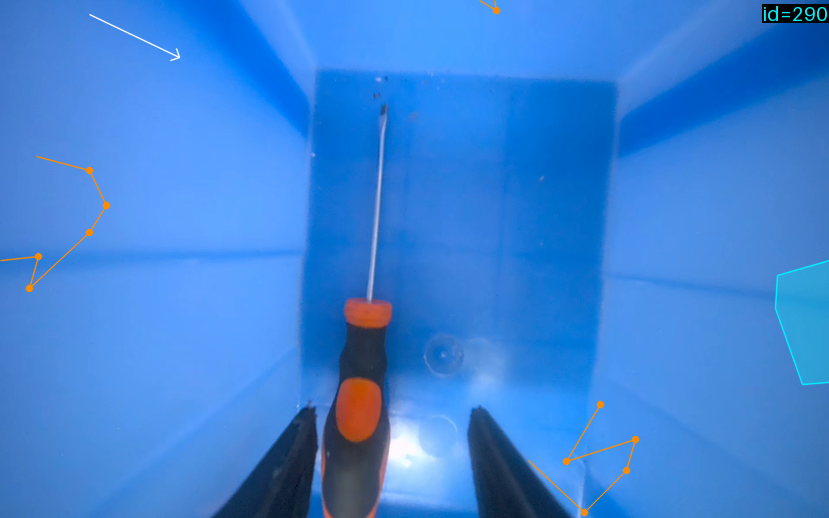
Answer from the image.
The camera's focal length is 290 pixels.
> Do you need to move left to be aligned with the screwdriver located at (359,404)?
yes
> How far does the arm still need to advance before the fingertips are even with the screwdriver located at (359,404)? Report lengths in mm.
10 millimetres
